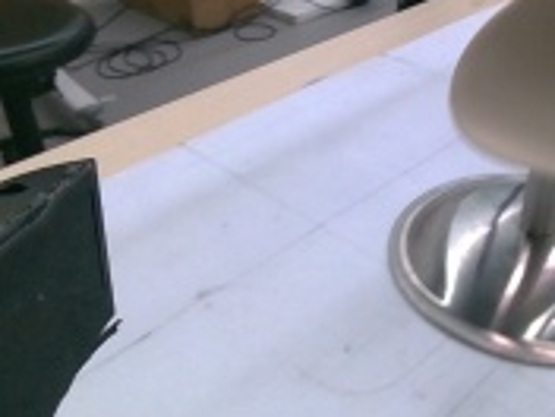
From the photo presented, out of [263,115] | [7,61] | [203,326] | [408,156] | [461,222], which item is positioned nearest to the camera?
[203,326]

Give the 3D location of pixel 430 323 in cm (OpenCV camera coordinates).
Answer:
(7.1, 5.3, 31.5)

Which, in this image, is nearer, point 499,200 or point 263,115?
point 499,200

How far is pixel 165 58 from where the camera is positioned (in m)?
2.180

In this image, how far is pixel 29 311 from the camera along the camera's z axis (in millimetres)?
73

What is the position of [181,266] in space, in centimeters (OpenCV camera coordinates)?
(-4.7, 2.9, 36.3)

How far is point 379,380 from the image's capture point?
292 mm

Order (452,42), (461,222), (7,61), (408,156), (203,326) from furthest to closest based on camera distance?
(7,61) → (452,42) → (408,156) → (461,222) → (203,326)

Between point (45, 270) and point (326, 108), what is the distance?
0.427 m

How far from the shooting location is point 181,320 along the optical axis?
33.1 centimetres

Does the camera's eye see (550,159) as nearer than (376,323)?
Yes

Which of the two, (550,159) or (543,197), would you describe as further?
(543,197)

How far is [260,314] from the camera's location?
330 mm

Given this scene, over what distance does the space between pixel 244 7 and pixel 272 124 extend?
2.045 metres

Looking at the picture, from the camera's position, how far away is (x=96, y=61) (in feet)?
7.181

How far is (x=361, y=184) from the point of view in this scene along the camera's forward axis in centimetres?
41.2

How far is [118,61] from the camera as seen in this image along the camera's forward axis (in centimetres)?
218.2

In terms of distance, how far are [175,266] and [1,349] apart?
0.974 ft

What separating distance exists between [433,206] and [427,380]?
0.396ft

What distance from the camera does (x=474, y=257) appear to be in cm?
34.1

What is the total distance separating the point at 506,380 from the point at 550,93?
12.4cm

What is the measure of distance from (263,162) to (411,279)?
14.3cm

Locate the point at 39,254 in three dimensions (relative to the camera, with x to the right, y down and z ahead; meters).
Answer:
(-0.024, 0.005, 0.076)
